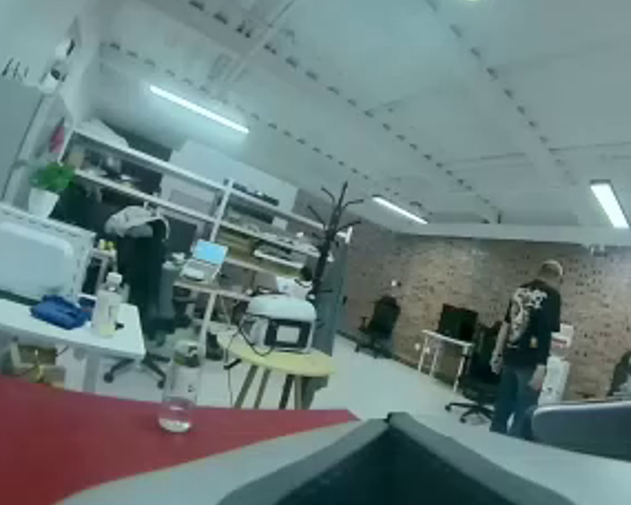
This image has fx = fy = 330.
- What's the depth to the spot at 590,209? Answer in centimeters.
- 339.1 centimeters
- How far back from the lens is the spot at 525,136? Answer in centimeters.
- 256.8 centimeters
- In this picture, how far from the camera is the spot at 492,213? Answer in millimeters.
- 4892 millimeters
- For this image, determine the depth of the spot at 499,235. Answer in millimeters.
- 4763 millimeters
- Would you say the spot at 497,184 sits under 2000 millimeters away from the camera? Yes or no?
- No
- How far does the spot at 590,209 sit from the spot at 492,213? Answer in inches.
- 64.5 inches
